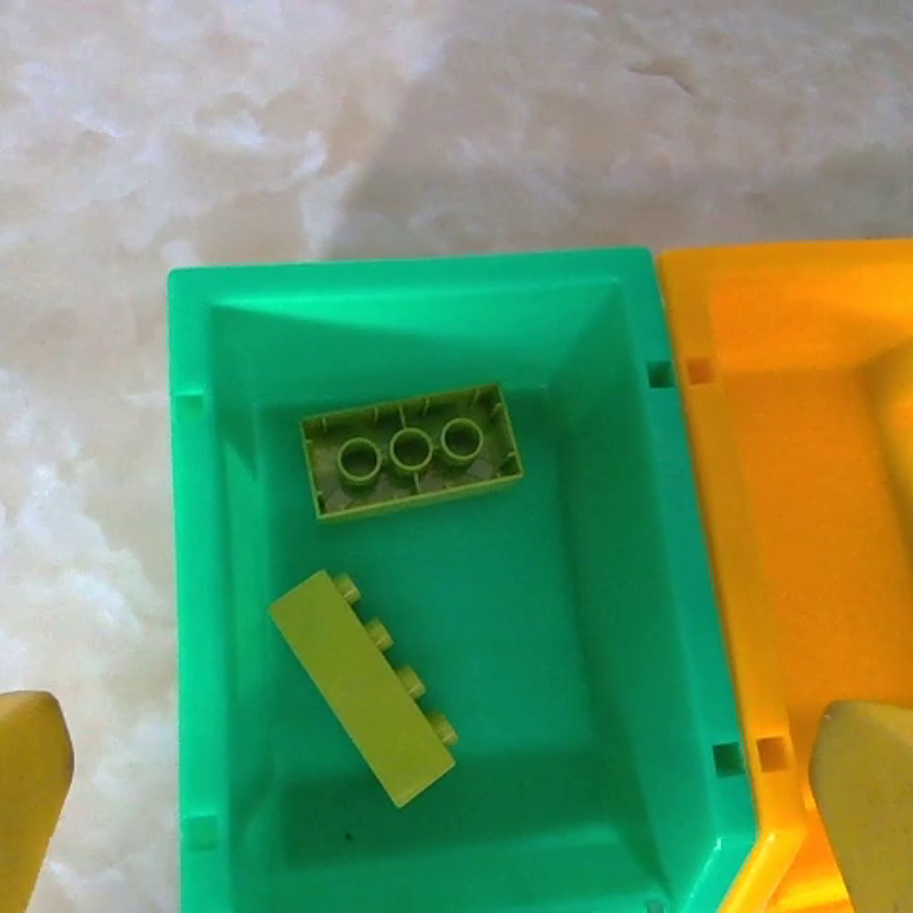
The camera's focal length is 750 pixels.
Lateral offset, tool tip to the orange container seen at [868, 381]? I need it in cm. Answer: 15.5 cm to the right, approximately.
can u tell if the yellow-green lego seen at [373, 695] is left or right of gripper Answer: Should be left.
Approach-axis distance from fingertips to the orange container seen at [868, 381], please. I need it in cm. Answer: Roughly 18.6 cm ahead of the tips.
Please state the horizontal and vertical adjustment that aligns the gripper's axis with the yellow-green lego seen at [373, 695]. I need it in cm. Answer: It's 1.8 cm to the left and 7.2 cm down in the gripper's frame.
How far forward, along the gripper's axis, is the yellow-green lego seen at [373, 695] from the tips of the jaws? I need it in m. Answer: 0.083 m ahead.
